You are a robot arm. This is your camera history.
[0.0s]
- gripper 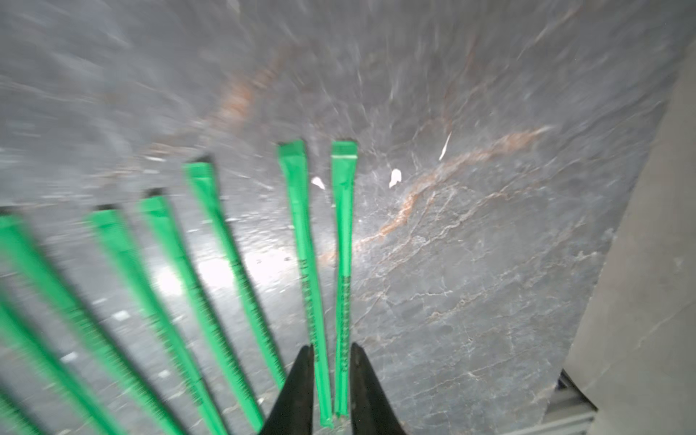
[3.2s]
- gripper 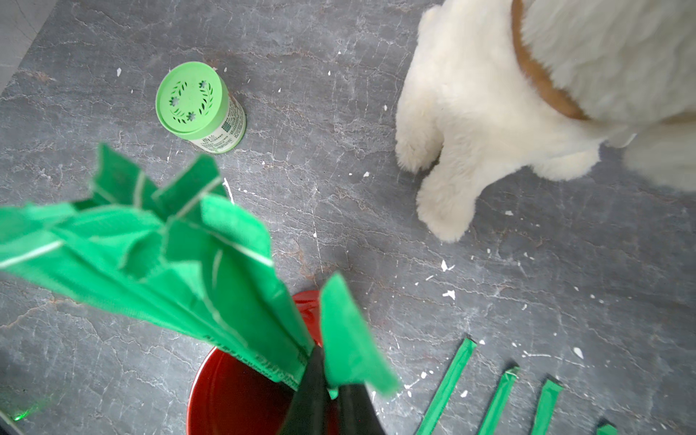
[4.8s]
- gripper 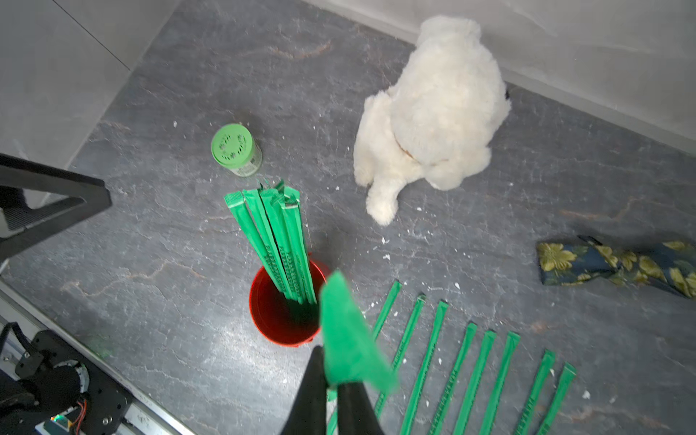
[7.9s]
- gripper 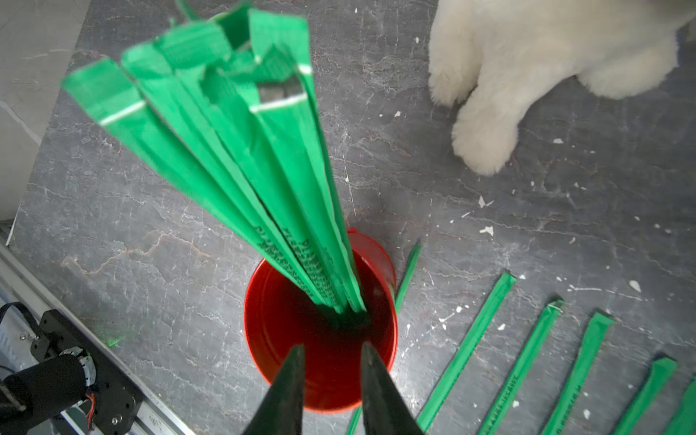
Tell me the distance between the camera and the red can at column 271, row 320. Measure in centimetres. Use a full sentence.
The red can at column 271, row 320 has a depth from the camera of 17.1cm.
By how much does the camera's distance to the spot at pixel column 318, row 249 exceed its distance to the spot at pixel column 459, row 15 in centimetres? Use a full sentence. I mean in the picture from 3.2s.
How much farther the spot at pixel column 318, row 249 is than the spot at pixel column 459, row 15 from the camera: 8.7cm.
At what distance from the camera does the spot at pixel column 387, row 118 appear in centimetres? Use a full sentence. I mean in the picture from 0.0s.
As far as I can tell, the spot at pixel column 387, row 118 is 13.7cm from the camera.
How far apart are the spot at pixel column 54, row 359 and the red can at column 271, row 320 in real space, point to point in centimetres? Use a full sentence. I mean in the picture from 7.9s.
In the real scene, the spot at pixel column 54, row 359 and the red can at column 271, row 320 are separated by 35.1cm, point to point.
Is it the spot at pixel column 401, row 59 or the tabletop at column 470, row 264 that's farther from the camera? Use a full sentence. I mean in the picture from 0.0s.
Between the spot at pixel column 401, row 59 and the tabletop at column 470, row 264, the greater distance from the camera belongs to the tabletop at column 470, row 264.
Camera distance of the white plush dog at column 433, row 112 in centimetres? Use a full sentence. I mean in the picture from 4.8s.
Relative to the camera, the white plush dog at column 433, row 112 sits at a depth of 21.0cm.
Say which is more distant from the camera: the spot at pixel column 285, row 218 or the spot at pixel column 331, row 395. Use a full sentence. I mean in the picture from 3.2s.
Between the spot at pixel column 285, row 218 and the spot at pixel column 331, row 395, the object deeper in the scene is the spot at pixel column 285, row 218.
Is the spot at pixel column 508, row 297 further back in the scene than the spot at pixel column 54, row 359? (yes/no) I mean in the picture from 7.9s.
no
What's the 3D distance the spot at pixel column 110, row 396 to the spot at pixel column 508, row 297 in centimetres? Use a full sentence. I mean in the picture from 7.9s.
A straight line from the spot at pixel column 110, row 396 to the spot at pixel column 508, row 297 would be 47.5cm long.
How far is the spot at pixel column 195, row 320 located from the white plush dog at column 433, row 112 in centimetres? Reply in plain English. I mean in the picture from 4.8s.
Straight-line distance, the spot at pixel column 195, row 320 to the white plush dog at column 433, row 112: 42.9cm.
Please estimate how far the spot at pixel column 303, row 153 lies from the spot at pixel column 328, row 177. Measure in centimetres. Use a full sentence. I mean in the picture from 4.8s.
The spot at pixel column 303, row 153 and the spot at pixel column 328, row 177 are 6.0cm apart.
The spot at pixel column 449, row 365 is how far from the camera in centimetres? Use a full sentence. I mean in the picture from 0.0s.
Seen from the camera, the spot at pixel column 449, row 365 lies at a depth of 23.0cm.
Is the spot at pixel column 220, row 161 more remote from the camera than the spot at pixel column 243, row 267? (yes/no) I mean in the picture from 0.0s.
no
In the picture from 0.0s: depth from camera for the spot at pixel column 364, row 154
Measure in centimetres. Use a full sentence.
Looking through the camera, the spot at pixel column 364, row 154 is about 14.2cm away.
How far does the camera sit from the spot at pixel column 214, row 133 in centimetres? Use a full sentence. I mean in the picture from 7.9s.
The spot at pixel column 214, row 133 is at a depth of 6.5cm.
